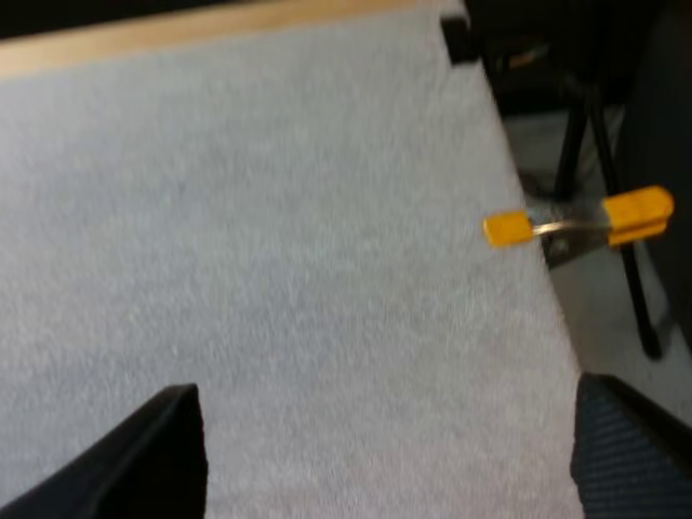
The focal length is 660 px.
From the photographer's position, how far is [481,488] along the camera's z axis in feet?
1.376

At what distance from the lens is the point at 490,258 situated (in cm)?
50.8

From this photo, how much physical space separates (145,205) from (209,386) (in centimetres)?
18.3

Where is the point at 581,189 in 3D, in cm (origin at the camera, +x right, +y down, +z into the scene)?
(46.3, -16.2, 134.8)

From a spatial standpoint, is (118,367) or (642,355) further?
(642,355)

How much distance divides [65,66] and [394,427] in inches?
18.62

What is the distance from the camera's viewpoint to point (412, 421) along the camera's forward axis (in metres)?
0.448

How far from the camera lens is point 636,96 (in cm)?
105.2

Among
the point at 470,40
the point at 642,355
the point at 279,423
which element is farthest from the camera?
the point at 642,355

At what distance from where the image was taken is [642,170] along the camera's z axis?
108.9cm

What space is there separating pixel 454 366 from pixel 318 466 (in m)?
0.117

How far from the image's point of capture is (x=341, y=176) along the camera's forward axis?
565 millimetres

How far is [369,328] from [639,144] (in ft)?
2.575

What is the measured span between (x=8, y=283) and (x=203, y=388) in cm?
20.5

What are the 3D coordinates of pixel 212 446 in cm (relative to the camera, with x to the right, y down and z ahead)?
(-9.7, 12.1, 45.5)

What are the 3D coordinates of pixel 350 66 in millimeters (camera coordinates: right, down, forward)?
(-3, -193, 628)

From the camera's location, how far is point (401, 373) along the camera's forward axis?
467mm

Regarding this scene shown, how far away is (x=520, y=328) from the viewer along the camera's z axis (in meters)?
0.476

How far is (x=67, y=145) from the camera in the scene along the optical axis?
0.615m

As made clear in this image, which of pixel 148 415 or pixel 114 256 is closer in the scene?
pixel 148 415

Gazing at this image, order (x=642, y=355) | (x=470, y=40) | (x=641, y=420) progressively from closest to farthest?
(x=641, y=420) → (x=470, y=40) → (x=642, y=355)

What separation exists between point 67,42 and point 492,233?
1.536ft
